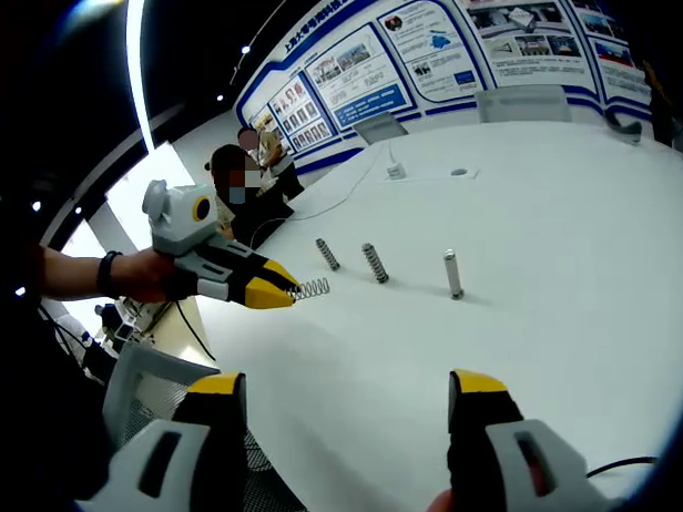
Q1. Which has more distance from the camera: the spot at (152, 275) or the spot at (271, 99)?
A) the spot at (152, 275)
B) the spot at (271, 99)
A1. B

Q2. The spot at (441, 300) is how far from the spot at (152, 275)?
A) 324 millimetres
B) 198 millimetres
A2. A

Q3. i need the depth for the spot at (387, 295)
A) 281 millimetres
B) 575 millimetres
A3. A

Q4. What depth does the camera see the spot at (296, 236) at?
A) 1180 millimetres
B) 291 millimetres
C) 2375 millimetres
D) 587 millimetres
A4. D

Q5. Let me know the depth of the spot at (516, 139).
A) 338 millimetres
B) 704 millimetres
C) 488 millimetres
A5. C

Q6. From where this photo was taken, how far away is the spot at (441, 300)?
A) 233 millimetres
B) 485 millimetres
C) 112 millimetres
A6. A

